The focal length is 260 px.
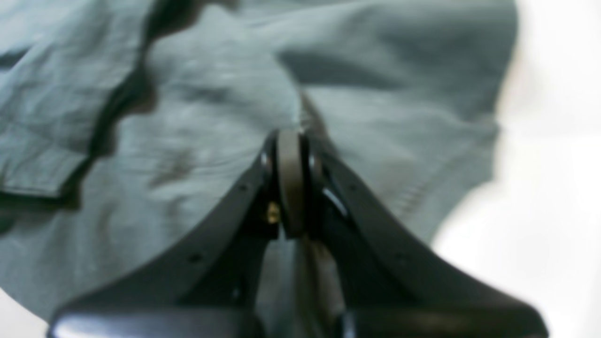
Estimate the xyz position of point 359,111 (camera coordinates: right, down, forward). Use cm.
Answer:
(2.9, -2.9, 12.9)

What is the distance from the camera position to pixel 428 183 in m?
0.117

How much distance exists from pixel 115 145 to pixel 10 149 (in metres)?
0.053

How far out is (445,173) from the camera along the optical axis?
0.383ft

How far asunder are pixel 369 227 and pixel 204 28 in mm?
144

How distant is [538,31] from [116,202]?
0.241 metres

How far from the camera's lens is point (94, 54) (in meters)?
0.140

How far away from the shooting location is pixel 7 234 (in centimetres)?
14.0

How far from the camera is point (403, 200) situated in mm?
116

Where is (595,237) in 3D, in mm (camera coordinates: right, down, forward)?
(135, 31, 115)

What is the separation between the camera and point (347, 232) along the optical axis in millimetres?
75

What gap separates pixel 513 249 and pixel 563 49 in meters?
0.106

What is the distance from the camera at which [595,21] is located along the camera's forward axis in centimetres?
13.0

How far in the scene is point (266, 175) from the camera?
0.091 meters

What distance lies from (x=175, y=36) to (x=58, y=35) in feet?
0.206

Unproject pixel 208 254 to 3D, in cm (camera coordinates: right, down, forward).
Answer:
(-2.1, 1.9, 5.8)

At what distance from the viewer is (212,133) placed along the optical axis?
0.454 ft

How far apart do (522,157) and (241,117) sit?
14.2 centimetres
